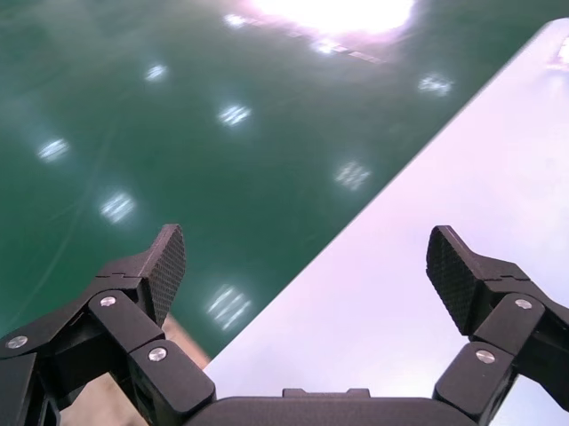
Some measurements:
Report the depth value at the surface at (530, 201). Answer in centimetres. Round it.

62 cm

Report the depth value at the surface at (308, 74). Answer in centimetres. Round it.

81 cm

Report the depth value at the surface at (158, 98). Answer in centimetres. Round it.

81 cm

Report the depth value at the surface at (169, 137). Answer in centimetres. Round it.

75 cm

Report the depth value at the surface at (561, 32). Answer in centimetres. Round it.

81 cm

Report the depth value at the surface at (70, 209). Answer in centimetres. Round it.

69 cm

